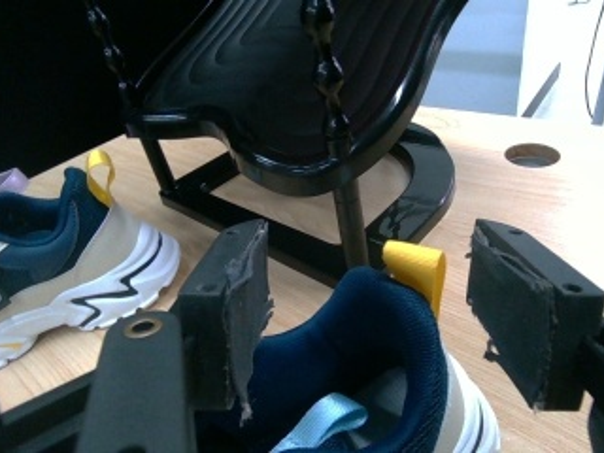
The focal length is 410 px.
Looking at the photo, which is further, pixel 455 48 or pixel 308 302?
pixel 455 48

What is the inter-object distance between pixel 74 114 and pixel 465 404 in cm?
66.9

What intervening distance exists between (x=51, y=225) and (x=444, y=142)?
0.37m

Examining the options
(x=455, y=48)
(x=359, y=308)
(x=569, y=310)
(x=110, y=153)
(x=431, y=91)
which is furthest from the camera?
(x=431, y=91)

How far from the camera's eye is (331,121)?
0.706 ft

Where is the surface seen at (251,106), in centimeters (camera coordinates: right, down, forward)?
(-3.4, -8.4, 29.2)

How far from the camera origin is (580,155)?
0.37 m

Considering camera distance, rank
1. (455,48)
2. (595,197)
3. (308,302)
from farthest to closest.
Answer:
1. (455,48)
2. (595,197)
3. (308,302)

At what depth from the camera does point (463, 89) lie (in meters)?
1.67

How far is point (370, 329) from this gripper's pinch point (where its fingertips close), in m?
0.05

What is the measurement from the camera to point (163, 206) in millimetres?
439

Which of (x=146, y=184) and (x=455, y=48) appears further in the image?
(x=455, y=48)

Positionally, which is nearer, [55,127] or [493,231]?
[493,231]

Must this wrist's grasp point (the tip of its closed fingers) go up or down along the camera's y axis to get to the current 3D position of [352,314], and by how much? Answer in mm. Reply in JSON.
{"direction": "down", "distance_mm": 27}

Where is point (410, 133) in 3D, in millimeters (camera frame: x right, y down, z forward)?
(117, -100, 431)

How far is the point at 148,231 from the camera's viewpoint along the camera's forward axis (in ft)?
1.05

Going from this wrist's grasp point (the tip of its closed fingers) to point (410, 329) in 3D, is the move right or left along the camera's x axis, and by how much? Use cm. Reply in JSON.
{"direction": "right", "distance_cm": 1.9}

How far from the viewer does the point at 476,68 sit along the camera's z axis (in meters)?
1.58

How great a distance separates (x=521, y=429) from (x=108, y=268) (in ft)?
0.89

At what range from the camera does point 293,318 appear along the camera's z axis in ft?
0.92

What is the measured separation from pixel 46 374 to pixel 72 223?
0.342ft

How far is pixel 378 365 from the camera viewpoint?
169 mm

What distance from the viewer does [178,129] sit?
0.33m

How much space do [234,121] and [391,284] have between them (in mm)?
184

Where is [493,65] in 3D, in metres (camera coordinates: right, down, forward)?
(0.746, -0.628, 1.535)

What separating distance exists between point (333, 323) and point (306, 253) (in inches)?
5.94

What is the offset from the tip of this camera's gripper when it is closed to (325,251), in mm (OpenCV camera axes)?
(1, 13, 199)
